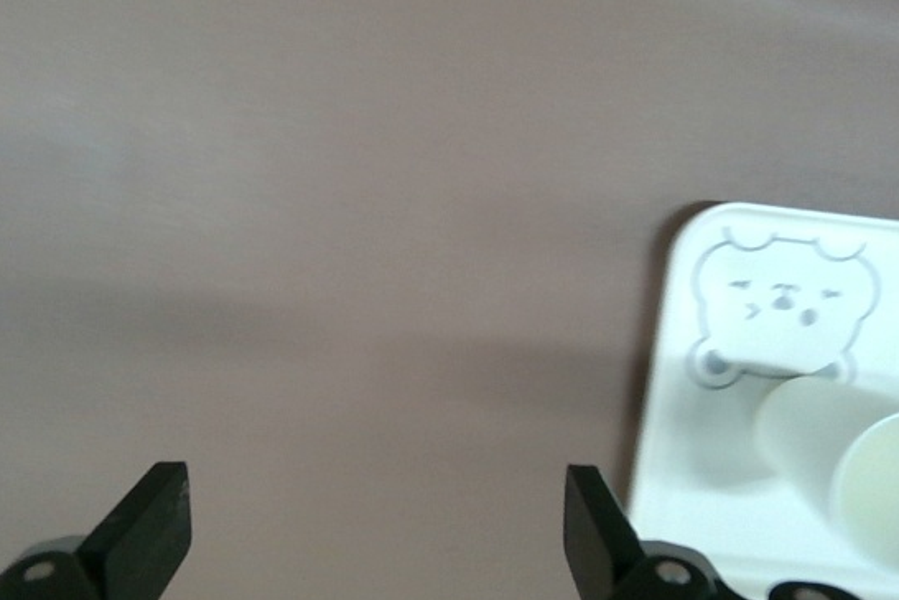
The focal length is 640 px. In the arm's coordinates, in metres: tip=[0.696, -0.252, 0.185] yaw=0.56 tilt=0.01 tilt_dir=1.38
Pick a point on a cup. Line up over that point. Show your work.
Cup: at (852, 447)
Going straight down, the gripper lands at: (395, 344)
Offset right in the image ≈ 0.196 m
Offset up in the image ≈ -0.030 m
Image right, in the arm's axes = (cos(yaw), sin(yaw)) = (cos(0.56), sin(0.56)) = (0.847, 0.531)
Image up, in the arm's axes = (-sin(yaw), cos(yaw)) = (-0.531, 0.847)
Move = offset right · image right + offset up · image up = 0.196 · (0.847, 0.531) + (-0.030) · (-0.531, 0.847) = (0.182, 0.079) m
Goal = tip + move = (0.696, -0.252) + (0.182, 0.079) = (0.878, -0.173) m
Distance to move = √(0.182² + 0.079²) = 0.198 m
Already lined up (within 0.02 m)? 0.198 ≥ 0.02, so no
